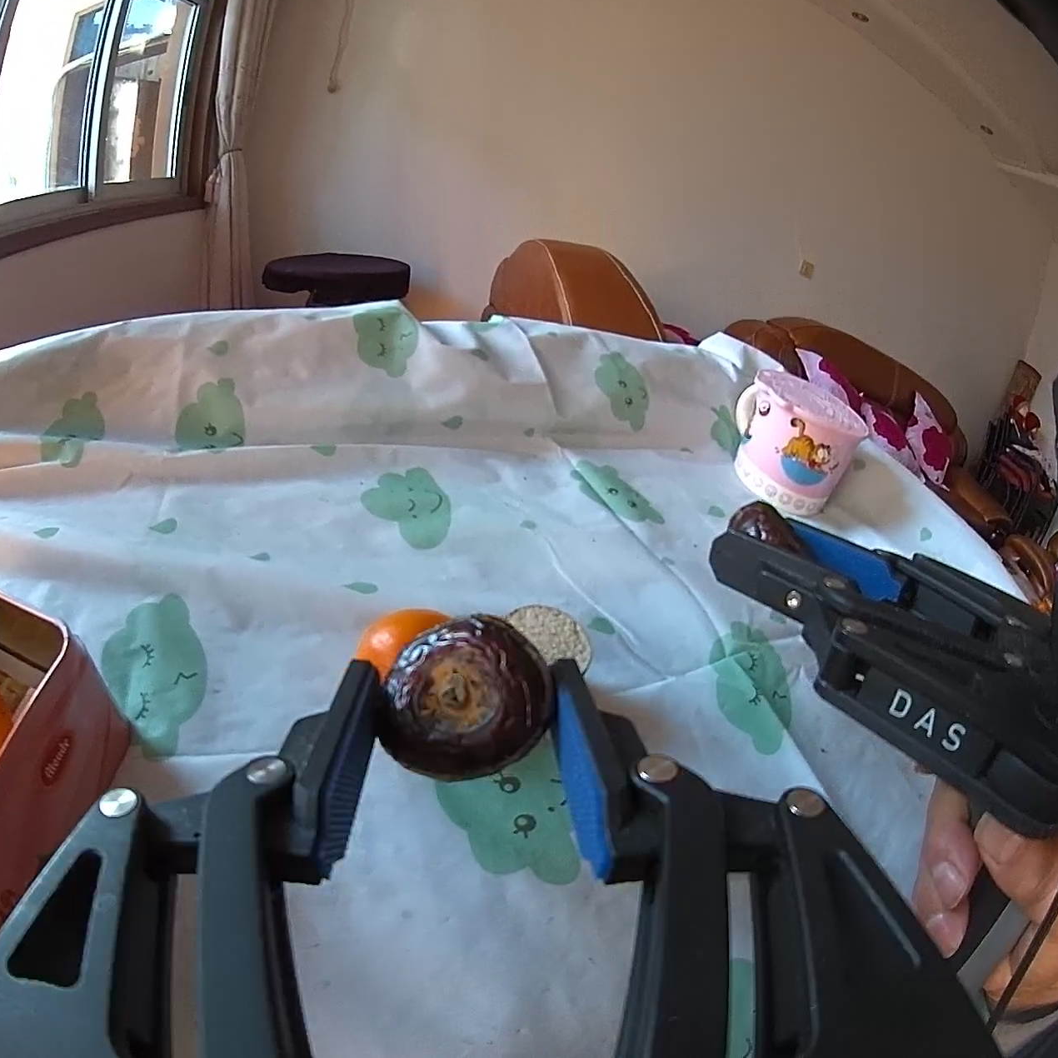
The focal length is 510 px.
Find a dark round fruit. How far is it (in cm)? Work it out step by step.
Position in the image: (469, 695)
Opposite edges: (427, 631), (497, 770)
Size in the image = sqrt((497 - 427)^2 + (770 - 631)^2) = 156 px
Physical size: about 3.5 cm
Distance = focal length * physical size / size in the image = 510 * 3.5 / 156 = 11.4 cm
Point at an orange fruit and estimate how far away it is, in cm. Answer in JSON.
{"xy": [376, 646], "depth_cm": 15.3}
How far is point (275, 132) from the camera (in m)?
1.643
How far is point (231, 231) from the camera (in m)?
1.677
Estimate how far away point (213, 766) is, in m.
0.133
